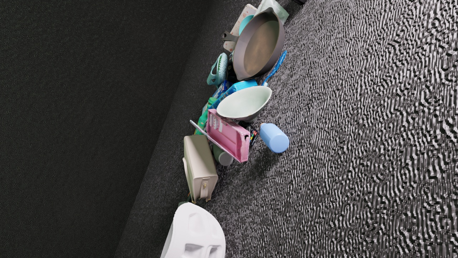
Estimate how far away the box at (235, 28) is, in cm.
136.9
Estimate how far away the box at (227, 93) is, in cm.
114.9
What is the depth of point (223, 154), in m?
1.010
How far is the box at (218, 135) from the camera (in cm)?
97.4
